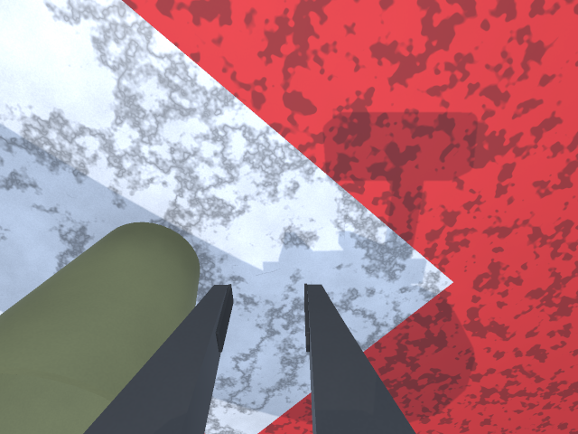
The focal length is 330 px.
Give me the range from the camera to the cup @ (93, 328). (Unit: inches) About 5 inches
please estimate depth for the point at (563, 189)
(Unit: inches) About 8 inches
Is the point at (202, 224) more in the foreground than the point at (152, 127)? Return a boolean. False
Work out how far the point at (489, 140) is from the camera's viewpoint. (Unit: inches) About 7 inches
Along the viewing direction, how far away is the point at (281, 66) in inches? About 7 inches
depth from camera for the point at (324, 279)
(Unit: inches) About 9 inches
For this image, determine the depth of the point at (219, 114). (Unit: inches) About 7 inches
The cup @ (93, 328) is how far from the point at (563, 189) in inches? About 10 inches
